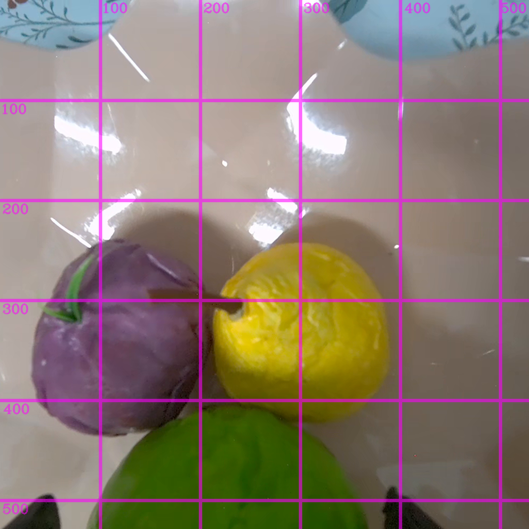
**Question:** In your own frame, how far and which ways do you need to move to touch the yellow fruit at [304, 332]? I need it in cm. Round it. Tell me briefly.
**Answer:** Approximately 2cm to the right, 4cm up and 1cm forward.

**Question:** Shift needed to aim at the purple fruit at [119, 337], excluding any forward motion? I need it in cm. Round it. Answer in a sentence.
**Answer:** Adjust 3cm to the left and 4cm up.

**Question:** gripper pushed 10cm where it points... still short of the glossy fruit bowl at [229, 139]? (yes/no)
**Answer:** no

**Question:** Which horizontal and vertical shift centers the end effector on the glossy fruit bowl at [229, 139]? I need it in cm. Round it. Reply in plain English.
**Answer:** Needs 0cm to the right and 8cm up to point at the glossy fruit bowl at [229, 139].

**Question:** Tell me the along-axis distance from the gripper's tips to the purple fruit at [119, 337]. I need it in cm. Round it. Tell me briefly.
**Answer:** 2cm forward.

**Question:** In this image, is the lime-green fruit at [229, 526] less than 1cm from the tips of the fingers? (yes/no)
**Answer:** no

